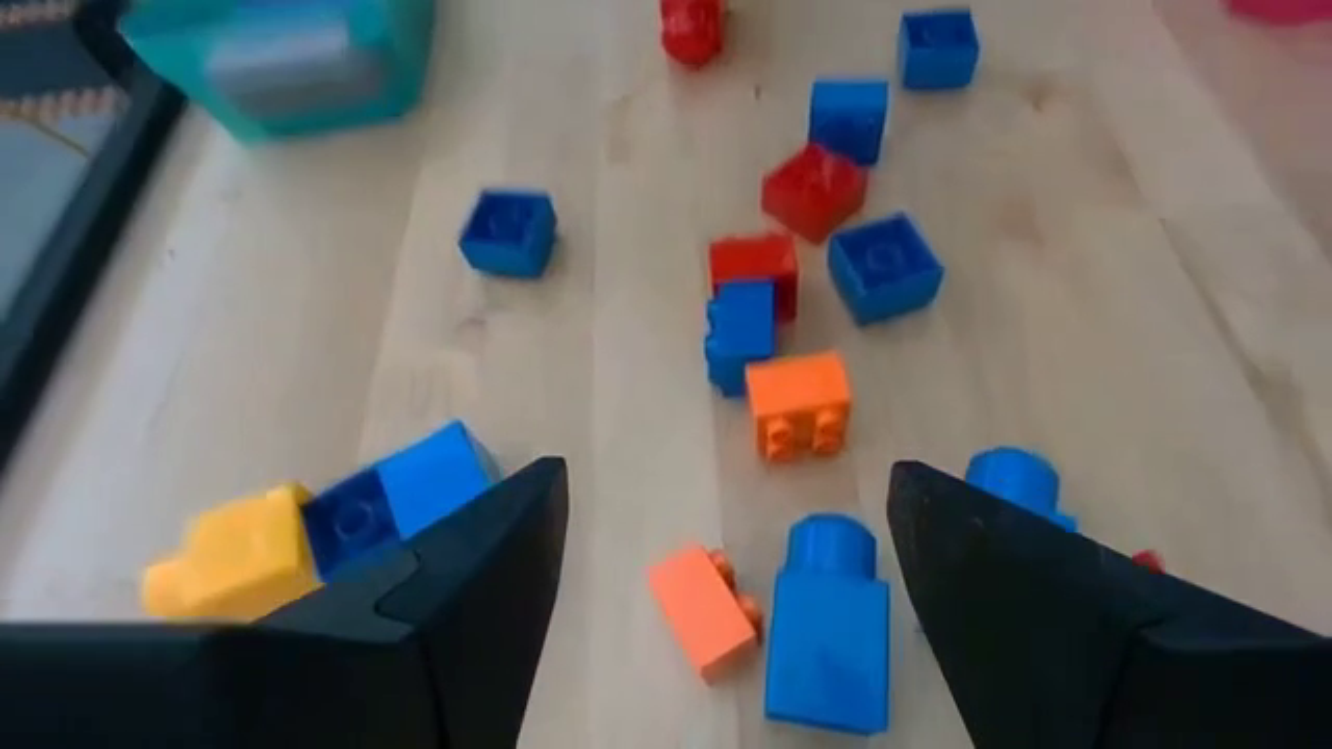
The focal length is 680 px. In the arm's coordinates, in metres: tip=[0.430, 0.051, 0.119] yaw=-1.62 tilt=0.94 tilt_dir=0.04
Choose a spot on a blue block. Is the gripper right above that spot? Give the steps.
Blue block: at (827, 623)
Going straight down, the gripper lands at: (753, 633)
Error right in the image ≈ 0.020 m
Error up in the image ≈ 0.002 m
Image right, in the arm's axes = (cos(yaw), sin(yaw)) = (cos(-1.62), sin(-1.62)) = (-0.049, -0.999)
Image up, in the arm's axes = (-sin(yaw), cos(yaw)) = (0.999, -0.049)
Move = error right * image right + error up * image up = 0.020 * (-0.049, -0.999) + 0.002 * (0.999, -0.049) = (0.001, -0.020) m
Goal = tip + move = (0.430, 0.051) + (0.001, -0.020) = (0.431, 0.031) m
Distance to move = sqrt(0.001^2 + (-0.020)^2) = 0.02002 m
Lined up (within 0.02 m)? 0.02002 >= 0.02, so no
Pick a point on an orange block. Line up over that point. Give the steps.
Orange block: at (802, 406)
Going straight down, the gripper lands at: (753, 633)
Error right in the image ≈ 0.021 m
Error up in the image ≈ 0.069 m
Image right, in the arm's axes = (cos(yaw), sin(yaw)) = (cos(-1.62), sin(-1.62)) = (-0.049, -0.999)
Image up, in the arm's axes = (-sin(yaw), cos(yaw)) = (0.999, -0.049)
Move = error right * image right + error up * image up = 0.021 * (-0.049, -0.999) + 0.069 * (0.999, -0.049) = (0.068, -0.024) m
Goal = tip + move = (0.430, 0.051) + (0.068, -0.024) = (0.498, 0.027) m
Distance to move = sqrt(0.068^2 + (-0.024)^2) = 0.072 m
Lined up before moving (within 0.02 m)? 0.072 >= 0.02, so no
